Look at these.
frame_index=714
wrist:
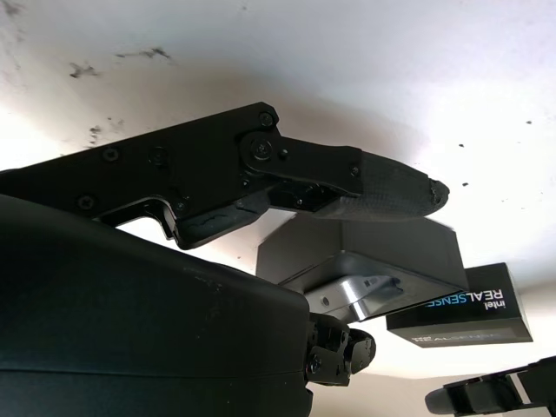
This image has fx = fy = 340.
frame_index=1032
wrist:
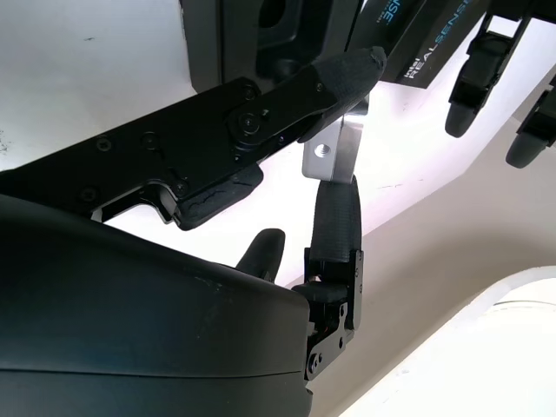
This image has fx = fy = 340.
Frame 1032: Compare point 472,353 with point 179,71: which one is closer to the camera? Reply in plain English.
Of the two, point 472,353 and point 179,71, the one nearest the camera is point 179,71.
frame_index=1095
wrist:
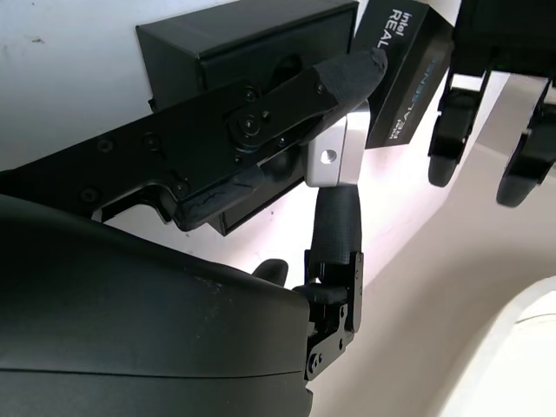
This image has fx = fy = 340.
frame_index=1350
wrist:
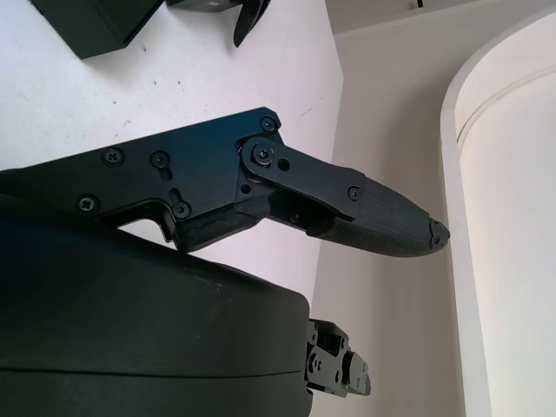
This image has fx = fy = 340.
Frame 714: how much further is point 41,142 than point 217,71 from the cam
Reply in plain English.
The depth of point 41,142 exceeds that of point 217,71 by 32 millimeters.
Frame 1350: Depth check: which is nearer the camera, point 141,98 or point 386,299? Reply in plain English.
In the comparison between point 141,98 and point 386,299, the closer to the camera is point 141,98.
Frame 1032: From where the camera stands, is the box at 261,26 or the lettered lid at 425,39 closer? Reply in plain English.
Weighing the box at 261,26 against the lettered lid at 425,39 for camera distance, the nearer is the box.
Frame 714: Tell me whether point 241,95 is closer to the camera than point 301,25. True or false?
false
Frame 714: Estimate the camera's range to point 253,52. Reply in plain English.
The camera is separated from point 253,52 by 121 millimeters.
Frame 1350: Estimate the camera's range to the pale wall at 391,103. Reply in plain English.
The pale wall at 391,103 is at a depth of 862 millimeters.
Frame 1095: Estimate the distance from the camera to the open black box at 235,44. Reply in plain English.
Relative to the camera, the open black box at 235,44 sits at a depth of 116 millimeters.
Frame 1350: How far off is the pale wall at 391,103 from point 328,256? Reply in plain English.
In the real scene, point 328,256 and the pale wall at 391,103 are separated by 430 millimeters, point to point.
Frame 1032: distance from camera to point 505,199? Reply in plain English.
Along the camera's viewing axis, point 505,199 is 834 millimeters out.
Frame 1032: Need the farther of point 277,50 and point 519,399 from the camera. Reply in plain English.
As for point 277,50 and point 519,399, the farther away is point 519,399.
